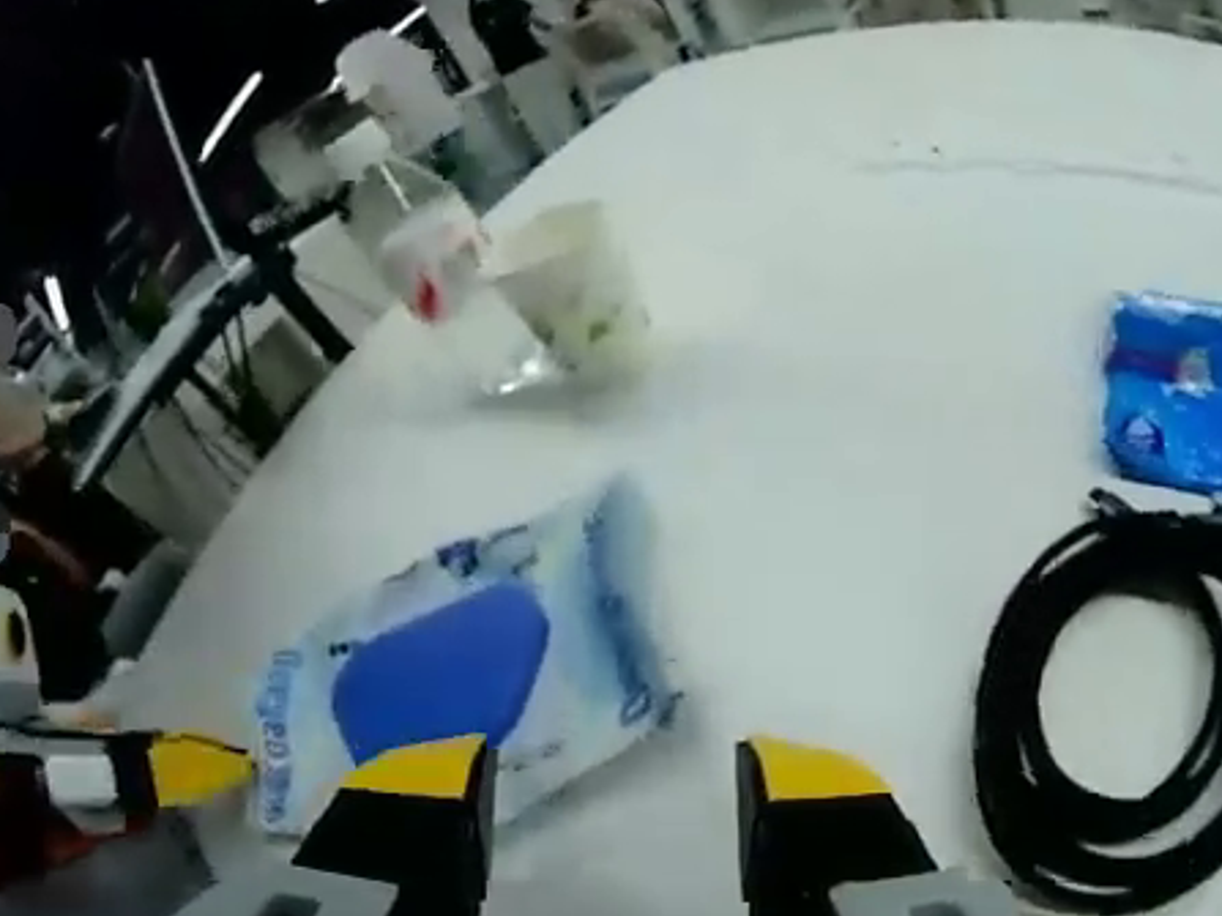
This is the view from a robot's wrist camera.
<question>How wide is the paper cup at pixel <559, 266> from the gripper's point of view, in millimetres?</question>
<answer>Roughly 54 mm.</answer>
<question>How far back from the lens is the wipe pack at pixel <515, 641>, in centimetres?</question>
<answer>That's 20.7 cm.</answer>
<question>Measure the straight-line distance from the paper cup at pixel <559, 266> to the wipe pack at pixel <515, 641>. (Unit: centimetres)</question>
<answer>Around 15.7 cm, point to point.</answer>
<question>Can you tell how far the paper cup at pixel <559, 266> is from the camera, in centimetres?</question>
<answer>The paper cup at pixel <559, 266> sits about 24.3 cm away.</answer>
